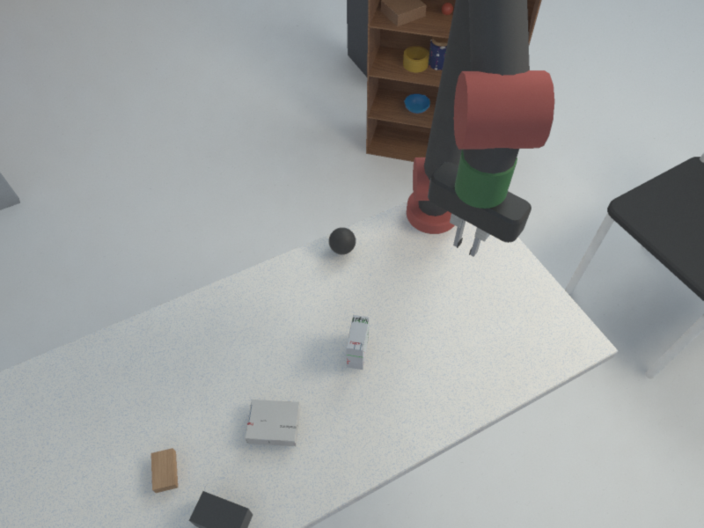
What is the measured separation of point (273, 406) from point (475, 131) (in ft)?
1.93

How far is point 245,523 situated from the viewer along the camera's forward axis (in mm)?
872

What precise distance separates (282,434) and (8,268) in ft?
5.53

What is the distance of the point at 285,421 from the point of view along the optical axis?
3.163ft

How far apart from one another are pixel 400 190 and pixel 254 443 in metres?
1.54

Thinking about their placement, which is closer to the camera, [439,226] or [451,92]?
[451,92]

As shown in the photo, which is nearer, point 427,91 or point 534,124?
point 534,124

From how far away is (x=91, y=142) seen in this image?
2.52 metres

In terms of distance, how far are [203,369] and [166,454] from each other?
16.6 centimetres

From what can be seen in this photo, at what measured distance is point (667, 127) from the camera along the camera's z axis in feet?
8.34

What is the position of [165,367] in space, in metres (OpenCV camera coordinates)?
(-0.344, 0.191, 1.053)

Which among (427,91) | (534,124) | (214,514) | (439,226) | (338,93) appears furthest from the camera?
(338,93)

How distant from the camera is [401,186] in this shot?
2.35m

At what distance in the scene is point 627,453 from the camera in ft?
5.66

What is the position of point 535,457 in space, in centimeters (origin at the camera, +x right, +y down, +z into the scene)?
(55.4, 58.3, 172.0)

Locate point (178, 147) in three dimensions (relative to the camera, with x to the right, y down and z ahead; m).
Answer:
(-0.761, -0.511, 2.498)

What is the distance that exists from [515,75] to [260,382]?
679 millimetres

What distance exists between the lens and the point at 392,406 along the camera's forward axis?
1.01 metres

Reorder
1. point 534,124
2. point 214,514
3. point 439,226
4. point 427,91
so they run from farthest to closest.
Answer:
point 427,91
point 439,226
point 214,514
point 534,124

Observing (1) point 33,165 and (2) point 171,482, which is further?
(1) point 33,165

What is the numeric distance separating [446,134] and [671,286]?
1.51 metres

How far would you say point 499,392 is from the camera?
3.342ft

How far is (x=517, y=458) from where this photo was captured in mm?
1718
